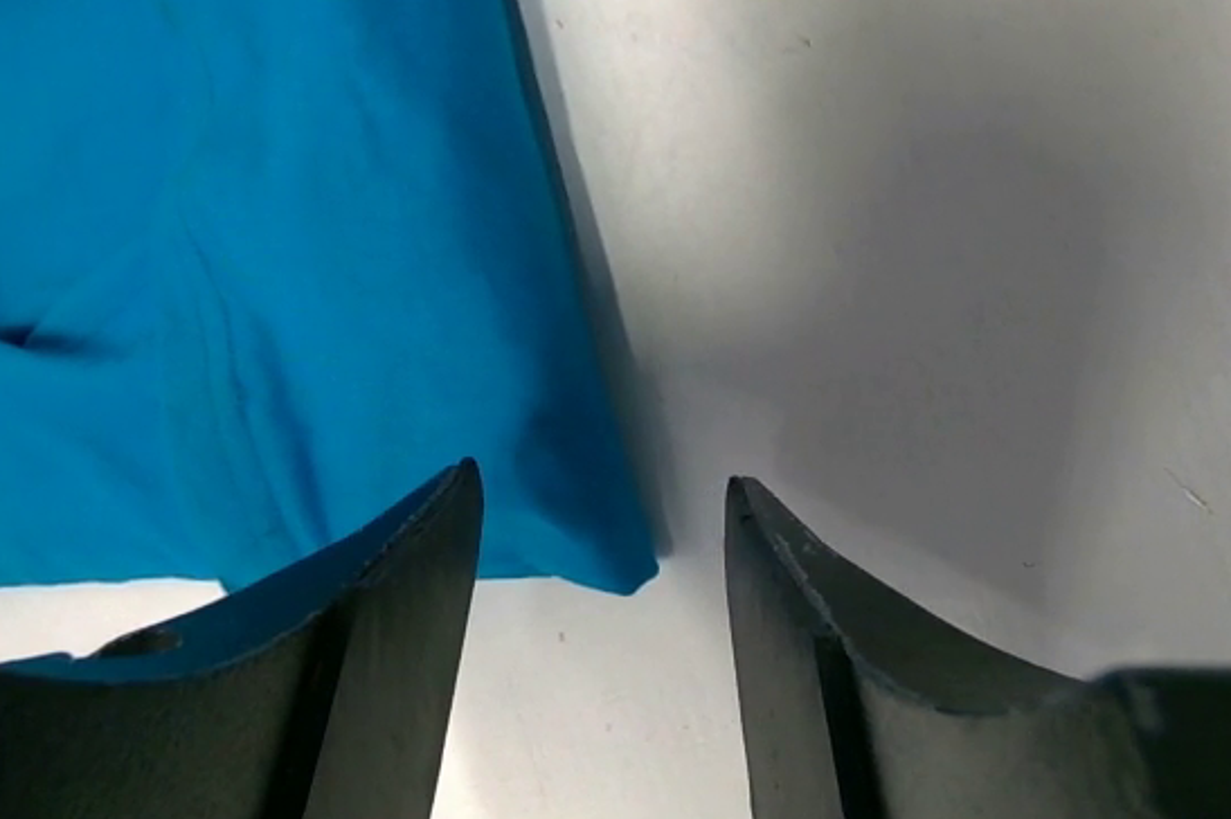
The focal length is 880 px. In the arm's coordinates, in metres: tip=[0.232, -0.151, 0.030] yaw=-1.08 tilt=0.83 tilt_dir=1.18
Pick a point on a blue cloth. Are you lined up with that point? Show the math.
Blue cloth: at (248, 273)
Spot straight below the gripper: (680, 450)
Gap right in the picture ≈ -0.089 m
Gap up in the picture ≈ 0.029 m
Picture right, in the arm's axes = (cos(yaw), sin(yaw)) = (cos(-1.08), sin(-1.08)) = (0.471, -0.882)
Picture up, in the arm's axes = (-sin(yaw), cos(yaw)) = (0.882, 0.471)
Move = gap right * picture right + gap up * picture up = -0.089 * (0.471, -0.882) + 0.029 * (0.882, 0.471) = (-0.016, 0.092) m
New position = tip + move = (0.232, -0.151) + (-0.016, 0.092) = (0.216, -0.059) m
Length of the move = sqrt((-0.016)^2 + 0.092^2) = 0.093 m
Lined up (within 0.02 m)? 0.093 >= 0.02, so no
